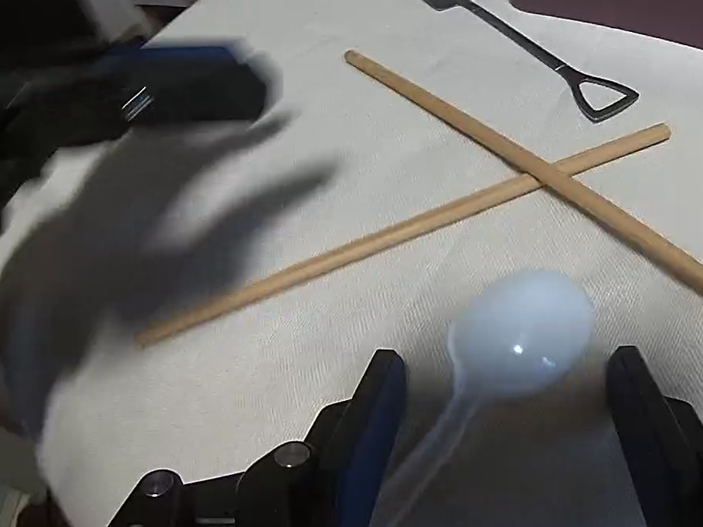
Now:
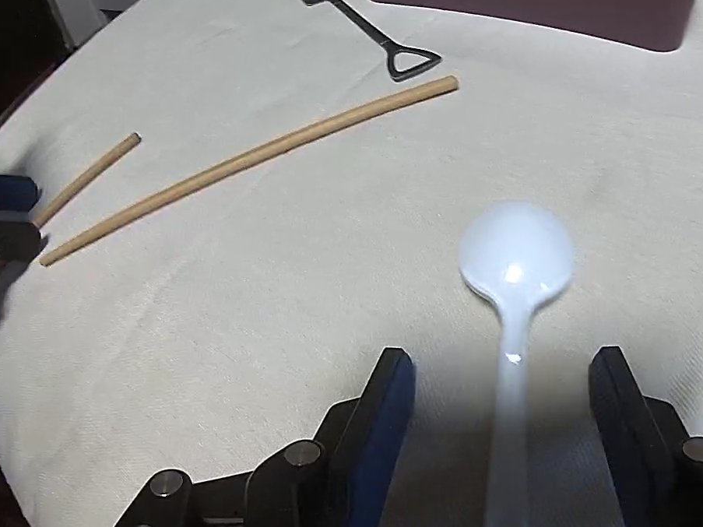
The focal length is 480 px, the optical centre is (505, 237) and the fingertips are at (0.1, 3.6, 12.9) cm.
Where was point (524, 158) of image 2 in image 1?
out of view
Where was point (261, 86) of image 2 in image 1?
[414, 118]
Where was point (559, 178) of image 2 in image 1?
out of view
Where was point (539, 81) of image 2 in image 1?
out of view
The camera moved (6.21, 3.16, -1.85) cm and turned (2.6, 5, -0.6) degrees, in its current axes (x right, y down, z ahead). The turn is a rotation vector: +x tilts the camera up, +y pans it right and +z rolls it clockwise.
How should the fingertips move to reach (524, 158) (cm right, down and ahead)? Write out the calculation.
Match in image 1: out of view, so can't triangulate
Depth ≈ 16.4 cm
Right of the camera = (x − centre x) × depth / focal length = (524 − 505) × 16.4 / 480 = 0.6 cm
Down from the camera = (y − centre y) × depth / focal length = (158 − 237) × 16.4 / 480 = -2.7 cm
From the fingertips = (right, down, depth) − fingertips = (0.6, -2.7, 16.4) − (0.1, 3.6, 12.9) = (0.5, -6.3, 3.5) cm
Between the fingers? no
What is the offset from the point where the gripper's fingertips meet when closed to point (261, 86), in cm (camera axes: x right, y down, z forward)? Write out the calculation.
Match in image 1: (414, 118)
Lens distortion: too large to triangulate
Depth ≈ 19.2 cm
Right of the camera ≈ -11.2 cm
Down from the camera ≈ -7.0 cm
From the fingertips = (right, down, depth) − fingertips = (-11.2, -7.0, 19.2) − (0.1, 3.6, 12.9) = (-11.3, -10.6, 6.3) cm
Between the fingers? no
